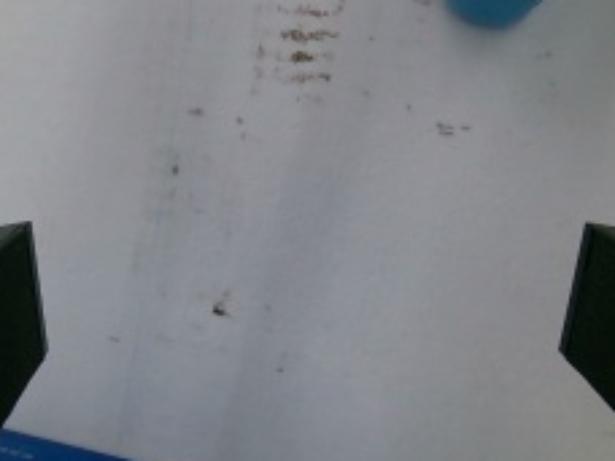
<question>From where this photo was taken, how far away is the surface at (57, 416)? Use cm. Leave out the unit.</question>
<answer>29.8</answer>
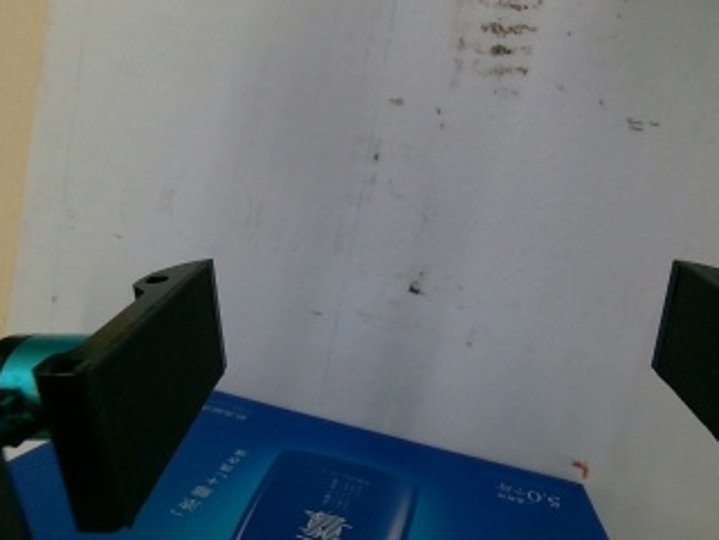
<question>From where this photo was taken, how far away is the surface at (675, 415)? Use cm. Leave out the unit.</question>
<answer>25.1</answer>
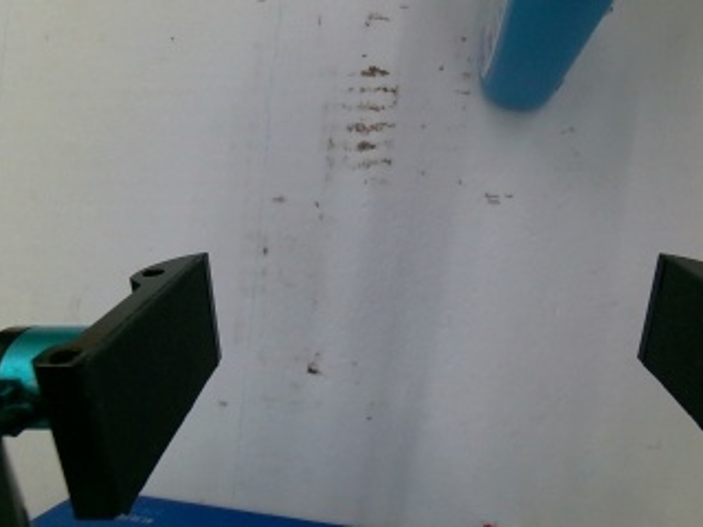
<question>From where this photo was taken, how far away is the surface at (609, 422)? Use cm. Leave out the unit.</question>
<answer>25.7</answer>
